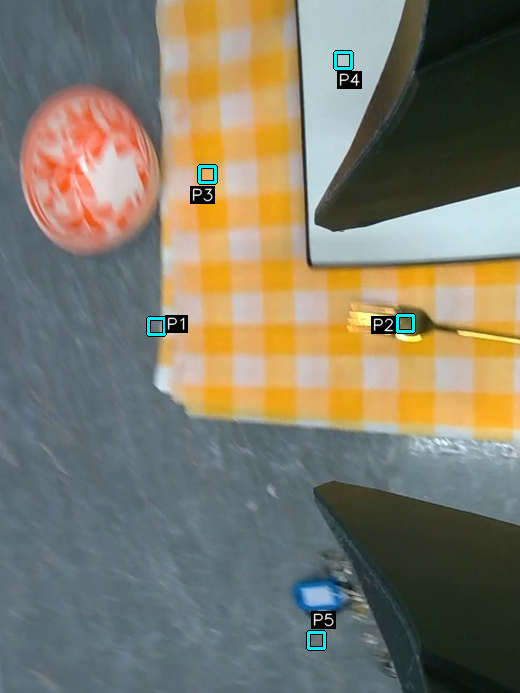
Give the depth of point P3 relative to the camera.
About 359 millimeters.
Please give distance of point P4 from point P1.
About 248 millimeters.
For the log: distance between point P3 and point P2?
About 192 millimeters.
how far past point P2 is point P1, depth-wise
About 68 millimeters.
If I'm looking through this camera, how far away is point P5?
About 395 millimeters.
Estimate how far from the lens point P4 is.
About 306 millimeters.
